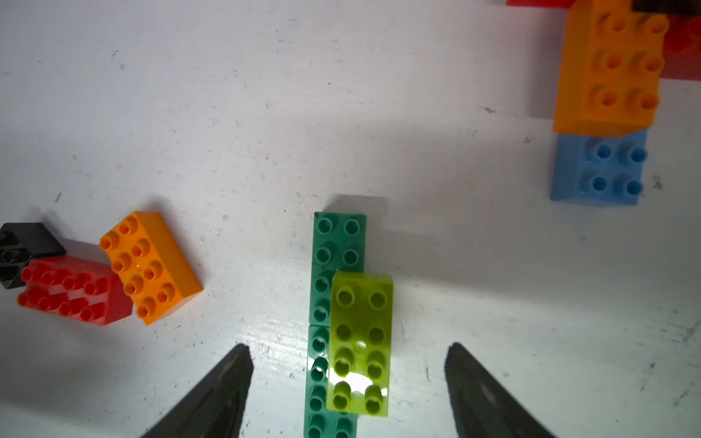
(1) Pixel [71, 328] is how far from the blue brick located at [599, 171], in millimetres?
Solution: 364
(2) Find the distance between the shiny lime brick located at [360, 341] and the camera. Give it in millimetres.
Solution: 125
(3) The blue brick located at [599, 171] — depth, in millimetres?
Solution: 132
